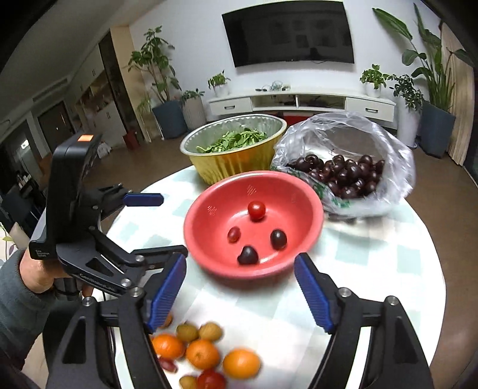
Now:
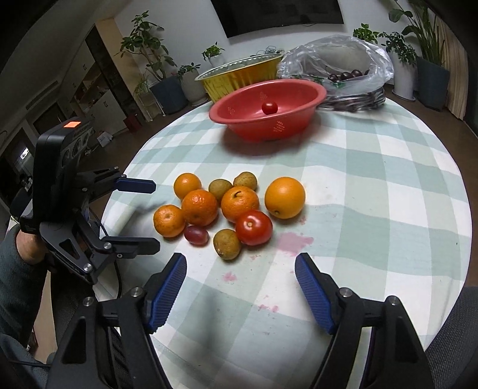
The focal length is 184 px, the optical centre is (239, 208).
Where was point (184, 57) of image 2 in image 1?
[189, 82]
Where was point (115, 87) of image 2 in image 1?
[119, 100]
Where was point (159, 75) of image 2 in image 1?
[163, 96]
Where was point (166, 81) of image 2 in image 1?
[169, 104]
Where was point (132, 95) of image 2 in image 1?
[134, 111]
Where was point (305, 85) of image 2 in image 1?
[301, 191]
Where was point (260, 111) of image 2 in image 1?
[245, 211]
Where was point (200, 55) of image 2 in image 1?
[205, 82]
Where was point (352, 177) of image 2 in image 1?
[317, 338]
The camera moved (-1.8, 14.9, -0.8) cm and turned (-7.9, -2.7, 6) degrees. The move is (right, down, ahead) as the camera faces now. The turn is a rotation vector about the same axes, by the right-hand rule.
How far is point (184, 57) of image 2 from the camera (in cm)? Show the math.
Match in image 1: (189, 82)
Lens distortion: too large to triangulate
Depth by eye: about 167.2 cm
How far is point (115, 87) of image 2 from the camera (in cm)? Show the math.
Match in image 1: (119, 100)
Lens distortion: too large to triangulate
Depth by eye: about 210.8 cm
